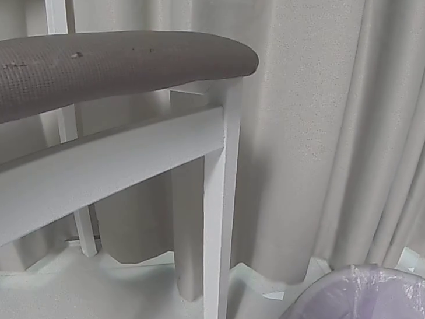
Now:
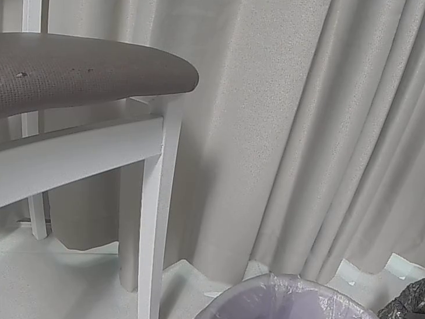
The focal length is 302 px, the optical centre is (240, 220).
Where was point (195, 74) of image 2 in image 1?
[254, 56]
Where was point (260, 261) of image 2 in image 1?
[319, 256]
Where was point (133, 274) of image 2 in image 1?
[194, 282]
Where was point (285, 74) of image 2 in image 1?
[332, 54]
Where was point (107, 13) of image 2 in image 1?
[138, 13]
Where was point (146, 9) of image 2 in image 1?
[183, 0]
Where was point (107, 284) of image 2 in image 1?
[166, 295]
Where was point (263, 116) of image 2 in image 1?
[314, 102]
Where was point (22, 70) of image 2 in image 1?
[76, 51]
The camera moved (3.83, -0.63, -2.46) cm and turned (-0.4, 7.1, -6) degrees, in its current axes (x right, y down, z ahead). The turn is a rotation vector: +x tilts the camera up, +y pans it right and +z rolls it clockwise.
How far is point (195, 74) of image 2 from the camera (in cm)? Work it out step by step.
In image 1: (254, 56)
Lens distortion: too large to triangulate
Estimated depth: about 26.1 cm
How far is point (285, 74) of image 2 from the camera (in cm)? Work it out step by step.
In image 1: (332, 54)
Lens distortion: too large to triangulate
Estimated depth: about 42.2 cm
